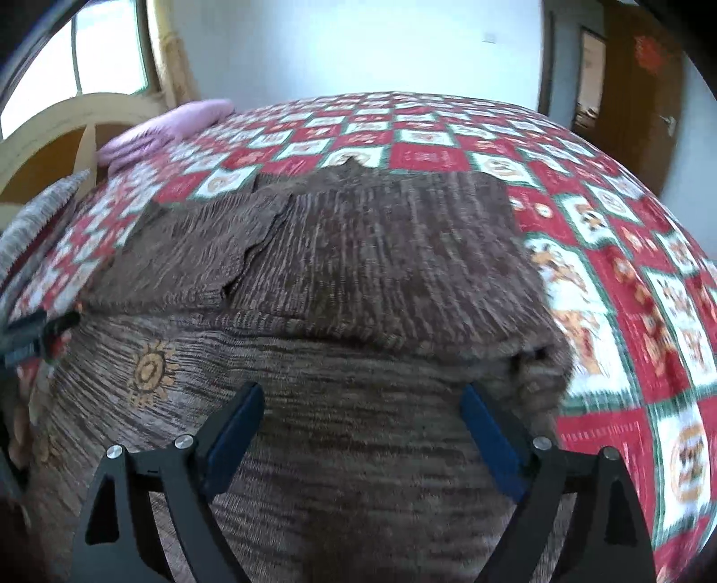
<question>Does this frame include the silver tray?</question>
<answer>No.</answer>
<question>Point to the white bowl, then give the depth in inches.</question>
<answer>I can't tell, because I don't see any white bowl.</answer>
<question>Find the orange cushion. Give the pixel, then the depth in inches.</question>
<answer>There isn't an orange cushion in this view.</answer>
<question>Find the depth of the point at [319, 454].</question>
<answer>4.0 inches.</answer>
